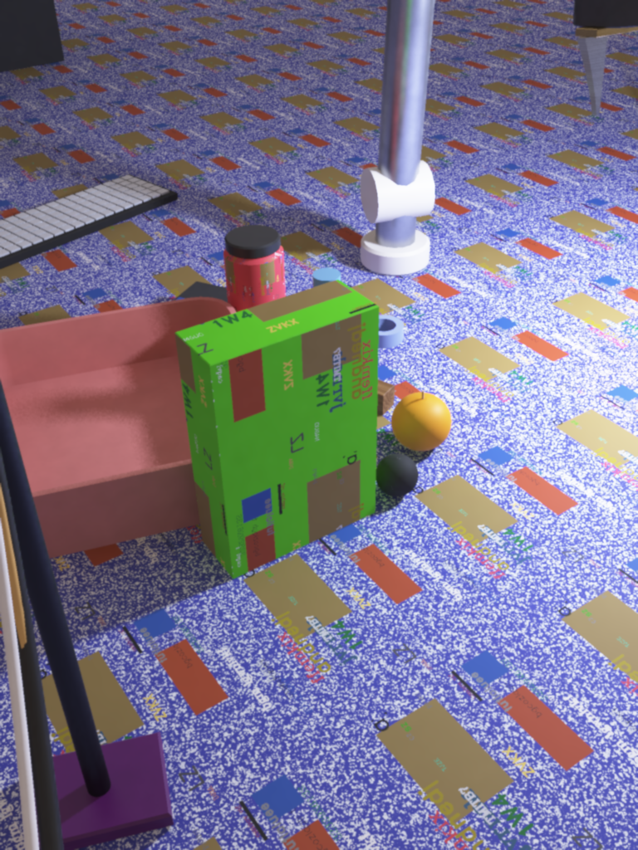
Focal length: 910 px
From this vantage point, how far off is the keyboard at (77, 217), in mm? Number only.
1441
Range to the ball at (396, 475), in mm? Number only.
882
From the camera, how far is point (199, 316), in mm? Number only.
1105
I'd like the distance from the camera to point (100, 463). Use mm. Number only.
958
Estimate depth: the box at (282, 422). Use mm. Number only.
759
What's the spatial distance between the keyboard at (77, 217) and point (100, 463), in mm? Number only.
627
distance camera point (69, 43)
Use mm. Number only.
2394
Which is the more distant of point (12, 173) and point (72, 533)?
point (12, 173)
